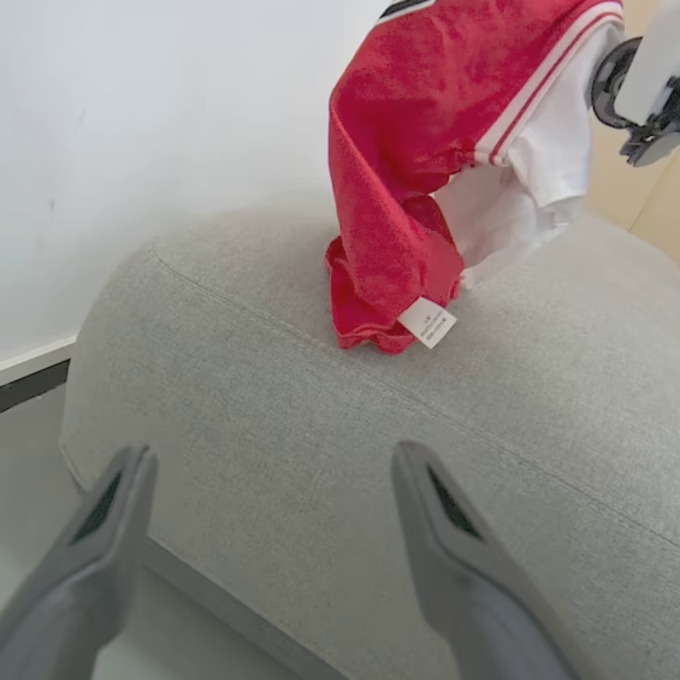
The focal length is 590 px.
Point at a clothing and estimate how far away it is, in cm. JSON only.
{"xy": [491, 25], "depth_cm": 30.3}
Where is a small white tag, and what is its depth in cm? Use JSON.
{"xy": [427, 318], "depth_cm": 37.6}
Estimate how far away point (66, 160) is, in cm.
61.8
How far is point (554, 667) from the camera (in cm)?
6.5
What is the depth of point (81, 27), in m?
0.547
